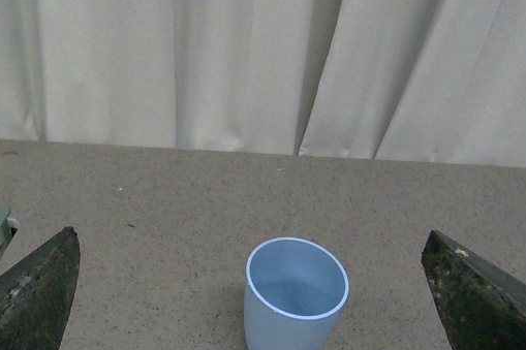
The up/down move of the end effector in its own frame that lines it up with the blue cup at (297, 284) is 20.6 cm down.
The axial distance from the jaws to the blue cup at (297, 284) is 19.0 cm.
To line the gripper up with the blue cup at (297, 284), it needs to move 6.9 cm right.
